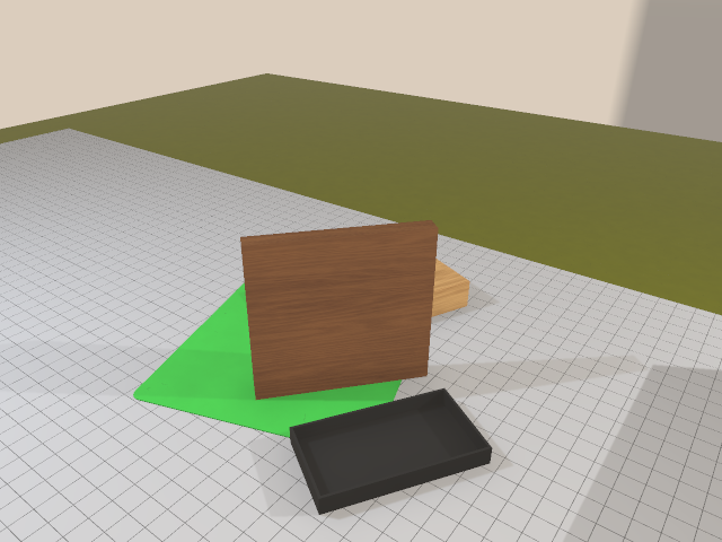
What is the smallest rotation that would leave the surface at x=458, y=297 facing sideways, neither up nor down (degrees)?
0
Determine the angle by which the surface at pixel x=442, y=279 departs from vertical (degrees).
90
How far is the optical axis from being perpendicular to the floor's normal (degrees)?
28
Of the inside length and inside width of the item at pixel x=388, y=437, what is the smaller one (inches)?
3.2
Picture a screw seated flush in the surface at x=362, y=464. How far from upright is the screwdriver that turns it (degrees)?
0
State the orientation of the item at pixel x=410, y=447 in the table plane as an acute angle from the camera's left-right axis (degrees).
21
